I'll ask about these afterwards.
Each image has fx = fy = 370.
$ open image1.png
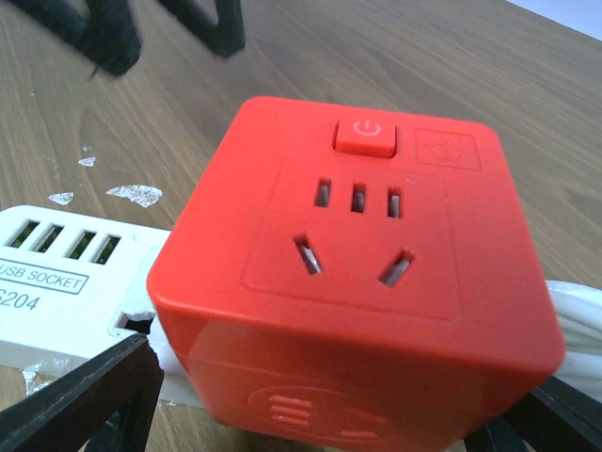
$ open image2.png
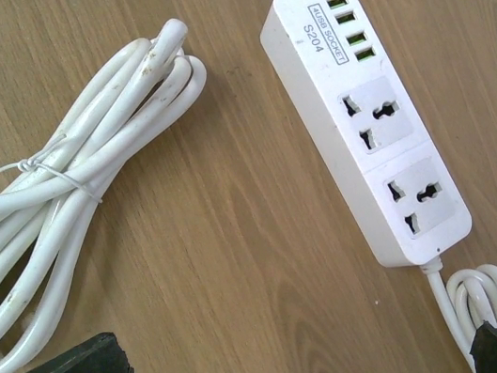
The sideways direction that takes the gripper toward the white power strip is right.
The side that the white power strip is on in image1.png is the left.
